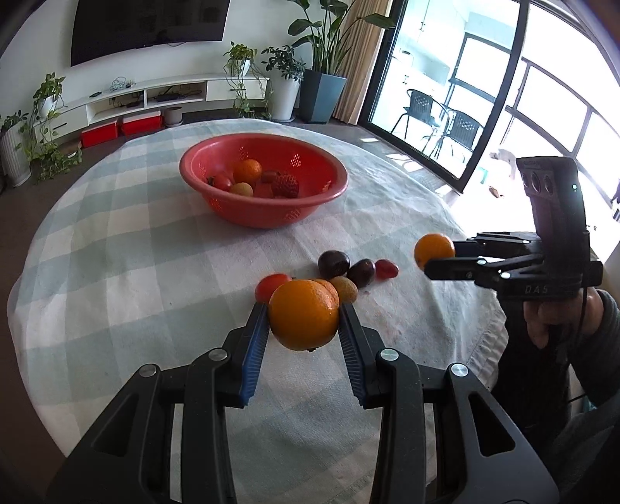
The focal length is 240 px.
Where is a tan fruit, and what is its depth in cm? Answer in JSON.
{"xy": [345, 289], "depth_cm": 21.5}
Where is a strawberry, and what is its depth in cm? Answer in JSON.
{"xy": [286, 185], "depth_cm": 31.5}
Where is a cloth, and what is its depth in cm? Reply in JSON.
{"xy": [136, 271], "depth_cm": 19.2}
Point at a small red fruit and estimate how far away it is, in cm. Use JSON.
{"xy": [386, 268], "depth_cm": 25.5}
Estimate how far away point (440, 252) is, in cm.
19.3
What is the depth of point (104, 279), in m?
0.174
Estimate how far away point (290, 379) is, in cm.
16.3
